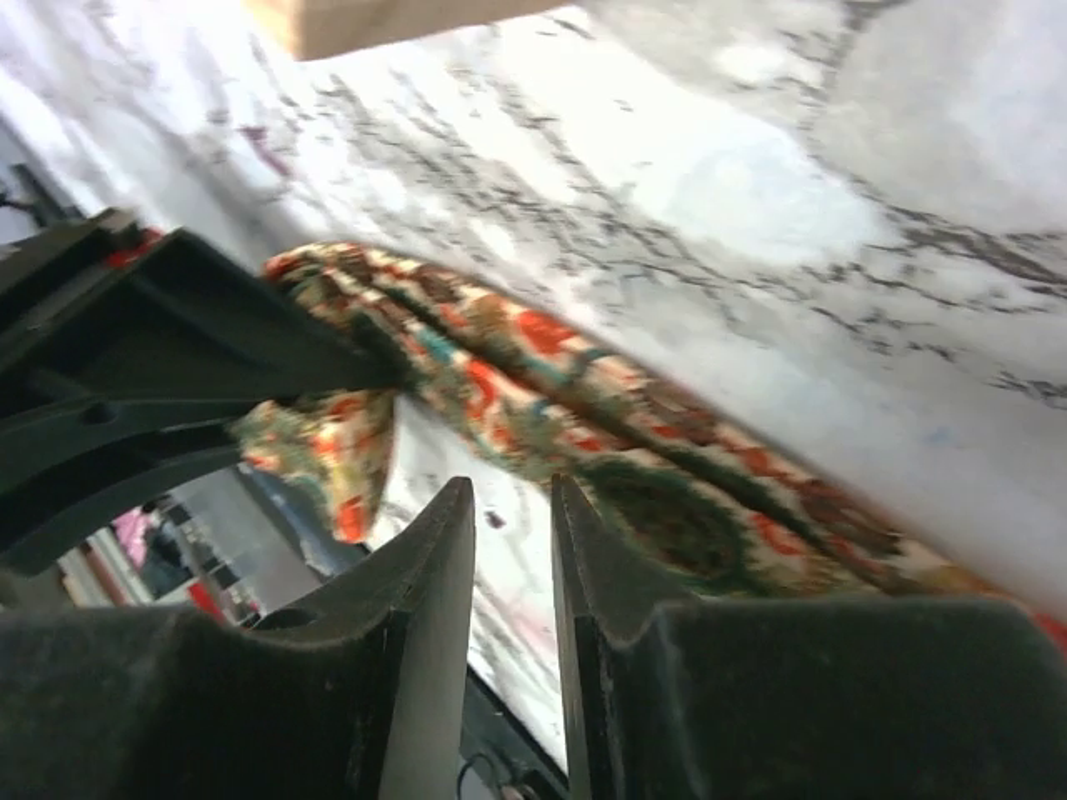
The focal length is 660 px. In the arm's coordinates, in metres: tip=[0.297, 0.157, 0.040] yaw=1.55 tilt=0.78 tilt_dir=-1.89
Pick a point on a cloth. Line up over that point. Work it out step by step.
Cloth: at (542, 400)
Going straight down, the gripper lands at: (565, 449)
Gap right in the image ≈ -0.009 m
Gap up in the image ≈ 0.009 m
Image right, in the arm's axes = (cos(yaw), sin(yaw)) = (cos(1.55), sin(1.55)) = (0.021, 1.000)
Image up, in the arm's axes = (-sin(yaw), cos(yaw)) = (-1.000, 0.021)
Move = gap right × image right + gap up × image up = -0.009 × (0.021, 1.000) + 0.009 × (-1.000, 0.021) = (-0.009, -0.009) m
Target = tip + move = (0.297, 0.157) + (-0.009, -0.009) = (0.288, 0.148) m
Distance to move = √((-0.009)² + (-0.009)²) = 0.013 m
Lined up to begin with (within 0.02 m)? 0.013 < 0.02, so yes
